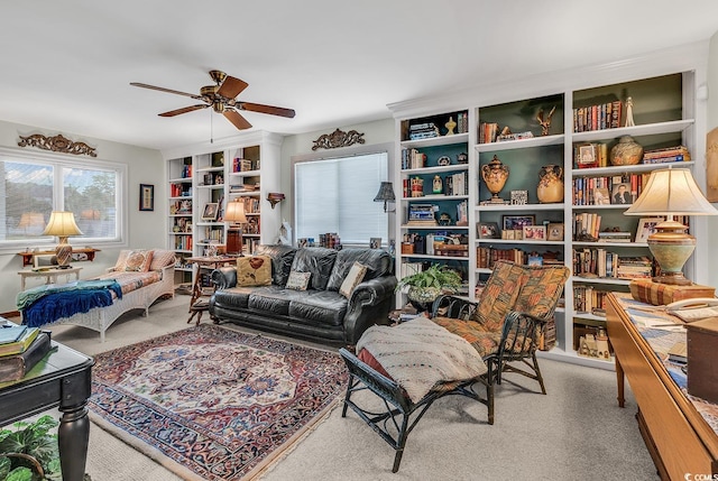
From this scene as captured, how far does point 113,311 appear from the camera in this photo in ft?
12.3

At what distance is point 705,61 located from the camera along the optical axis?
8.40 feet

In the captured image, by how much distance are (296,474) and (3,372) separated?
1224 mm

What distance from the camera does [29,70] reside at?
297cm

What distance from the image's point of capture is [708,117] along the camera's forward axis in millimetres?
2568

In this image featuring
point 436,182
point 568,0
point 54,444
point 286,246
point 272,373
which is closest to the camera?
point 54,444

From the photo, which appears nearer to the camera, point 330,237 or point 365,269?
point 365,269

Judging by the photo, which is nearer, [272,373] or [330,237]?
[272,373]

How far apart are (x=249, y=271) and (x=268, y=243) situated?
98 cm

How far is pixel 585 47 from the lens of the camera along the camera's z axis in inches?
102

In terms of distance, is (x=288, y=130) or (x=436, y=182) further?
(x=288, y=130)

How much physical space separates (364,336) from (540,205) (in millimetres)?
2133

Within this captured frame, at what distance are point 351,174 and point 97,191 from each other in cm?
410

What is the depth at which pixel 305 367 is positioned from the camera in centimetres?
288

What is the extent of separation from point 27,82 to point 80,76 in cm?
61

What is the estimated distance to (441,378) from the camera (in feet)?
5.76

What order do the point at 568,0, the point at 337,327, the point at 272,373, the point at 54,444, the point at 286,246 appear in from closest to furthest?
the point at 54,444 → the point at 568,0 → the point at 272,373 → the point at 337,327 → the point at 286,246

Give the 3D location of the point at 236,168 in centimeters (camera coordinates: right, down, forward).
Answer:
(-193, -113, 534)

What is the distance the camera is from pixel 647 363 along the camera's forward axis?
120cm

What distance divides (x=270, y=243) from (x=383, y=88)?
281 centimetres

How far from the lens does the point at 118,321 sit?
4.27 metres

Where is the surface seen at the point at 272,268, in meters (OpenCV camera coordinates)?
(-1.12, 0.36, 4.38)

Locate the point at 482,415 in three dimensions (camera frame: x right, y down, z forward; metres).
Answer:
(0.78, 1.11, 2.16)
